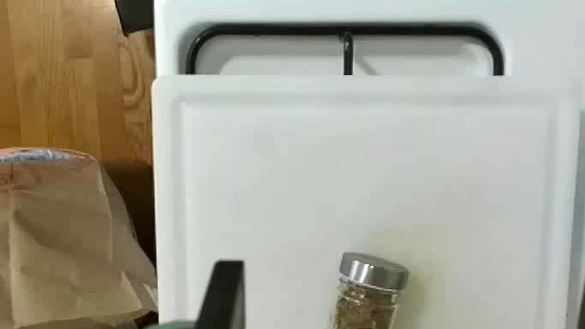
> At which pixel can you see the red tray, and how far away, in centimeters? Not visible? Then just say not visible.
not visible
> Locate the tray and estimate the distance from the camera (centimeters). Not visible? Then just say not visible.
(373, 159), 42.8 cm
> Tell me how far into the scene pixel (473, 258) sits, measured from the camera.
About 43.4 cm
